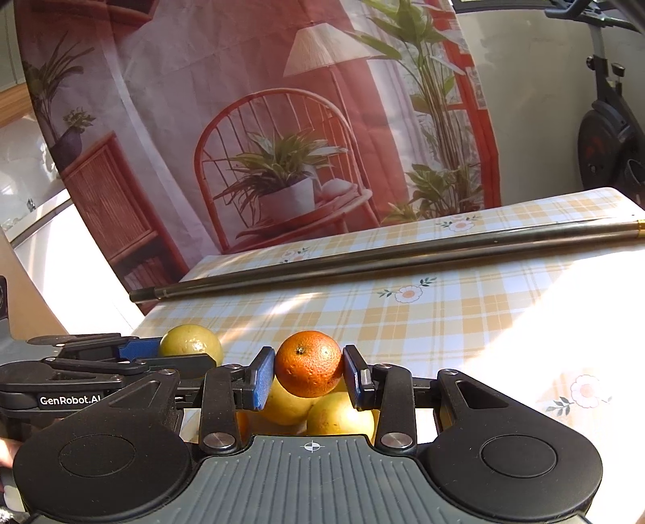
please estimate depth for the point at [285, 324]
Approximately 14.4 in.

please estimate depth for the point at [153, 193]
Approximately 25.7 in.

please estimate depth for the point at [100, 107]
Approximately 20.2 in.

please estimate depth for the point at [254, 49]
Approximately 21.6 in.

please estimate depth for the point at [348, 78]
Approximately 24.8 in.

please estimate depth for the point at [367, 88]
Approximately 25.7 in.

